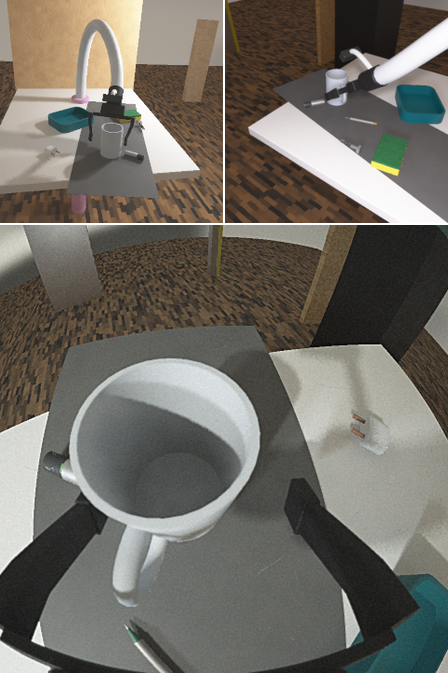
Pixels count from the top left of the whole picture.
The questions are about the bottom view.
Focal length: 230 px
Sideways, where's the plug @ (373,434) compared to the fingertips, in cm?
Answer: Right by 16.2 cm
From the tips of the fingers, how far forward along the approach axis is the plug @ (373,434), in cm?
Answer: 5.0 cm
